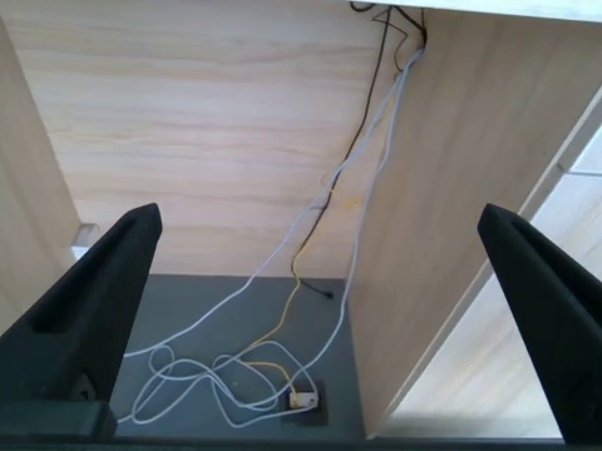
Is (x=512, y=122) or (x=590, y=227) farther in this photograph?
(x=512, y=122)

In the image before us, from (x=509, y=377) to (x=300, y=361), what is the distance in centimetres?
53.8

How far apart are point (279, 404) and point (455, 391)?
0.45 metres

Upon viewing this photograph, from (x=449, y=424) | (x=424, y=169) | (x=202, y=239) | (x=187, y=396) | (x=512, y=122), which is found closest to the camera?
(x=512, y=122)

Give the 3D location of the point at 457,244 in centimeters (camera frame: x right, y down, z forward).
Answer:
(22.1, 2.9, 60.4)

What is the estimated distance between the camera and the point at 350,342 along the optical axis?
3.758 ft

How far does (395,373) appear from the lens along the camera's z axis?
824 mm

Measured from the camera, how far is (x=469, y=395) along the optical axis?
2.487ft

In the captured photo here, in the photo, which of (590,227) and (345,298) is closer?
(590,227)

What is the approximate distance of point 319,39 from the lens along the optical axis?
0.79 m

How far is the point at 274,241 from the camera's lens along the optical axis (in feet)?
3.80

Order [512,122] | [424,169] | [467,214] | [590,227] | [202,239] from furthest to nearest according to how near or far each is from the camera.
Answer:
[202,239]
[424,169]
[467,214]
[512,122]
[590,227]

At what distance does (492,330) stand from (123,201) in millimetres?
864

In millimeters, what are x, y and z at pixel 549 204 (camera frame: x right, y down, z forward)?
(239, -19, 413)

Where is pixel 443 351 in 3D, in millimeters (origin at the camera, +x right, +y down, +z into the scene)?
(218, 195, 652)

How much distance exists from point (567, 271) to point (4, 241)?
890 millimetres

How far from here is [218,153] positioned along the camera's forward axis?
954mm

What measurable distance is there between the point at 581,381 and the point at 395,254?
0.77 metres

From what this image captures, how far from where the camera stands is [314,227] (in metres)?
1.12

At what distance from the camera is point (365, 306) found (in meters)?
1.04

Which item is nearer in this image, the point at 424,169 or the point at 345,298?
the point at 424,169

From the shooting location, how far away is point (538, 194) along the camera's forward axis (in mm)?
430

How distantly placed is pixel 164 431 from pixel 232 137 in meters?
0.71
